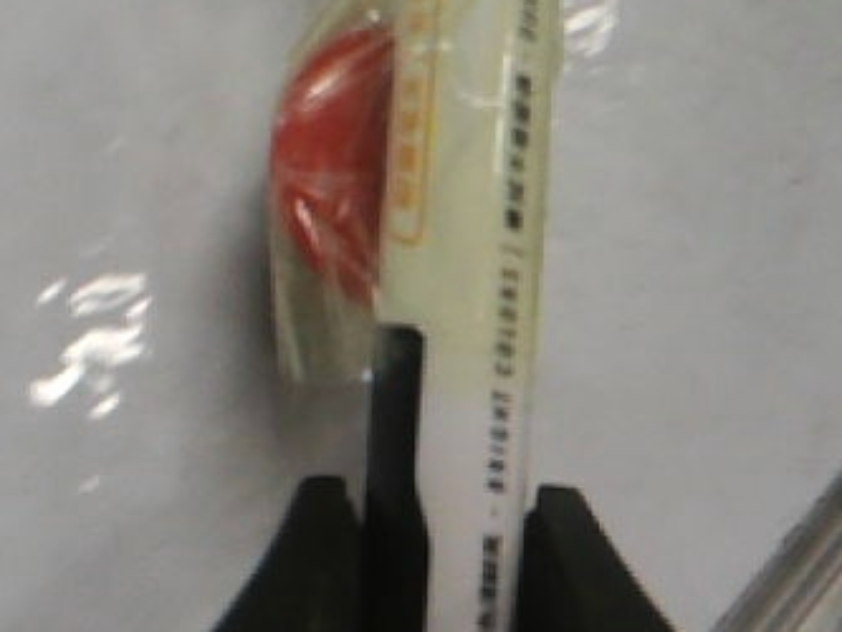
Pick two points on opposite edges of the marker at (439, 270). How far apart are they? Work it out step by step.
Physical size ≈ 1.4 cm
Edges: (380, 266), (536, 277)
Size in the image = √((536 - 380)² + (277 - 266)²) = 156 px
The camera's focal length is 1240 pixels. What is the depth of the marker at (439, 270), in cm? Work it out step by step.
Distance from the camera = focal length × physical size / size in the image = 1240 × 1.4 / 156 = 11.1 cm
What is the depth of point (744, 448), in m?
0.175
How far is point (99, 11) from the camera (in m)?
0.138
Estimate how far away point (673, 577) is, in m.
0.167
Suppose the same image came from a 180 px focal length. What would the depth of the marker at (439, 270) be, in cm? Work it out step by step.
Distance from the camera = focal length × physical size / size in the image = 180 × 1.4 / 156 = 1.6 cm
